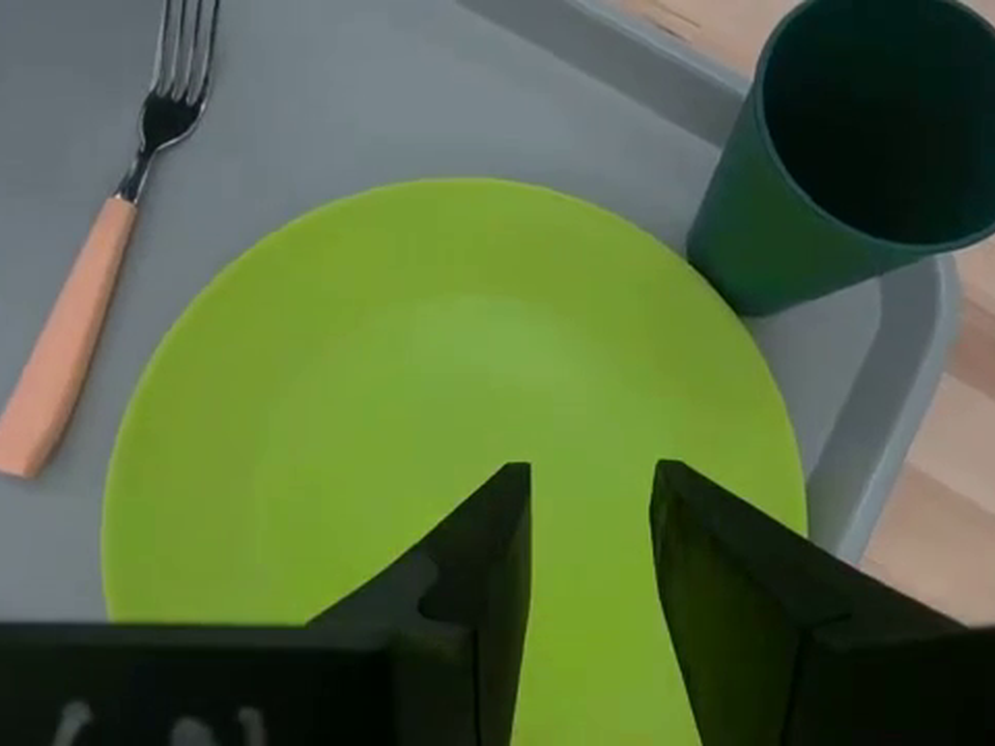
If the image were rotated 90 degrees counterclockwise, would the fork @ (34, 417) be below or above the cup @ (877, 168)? Below
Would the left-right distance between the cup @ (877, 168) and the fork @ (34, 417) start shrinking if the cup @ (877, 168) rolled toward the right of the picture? No
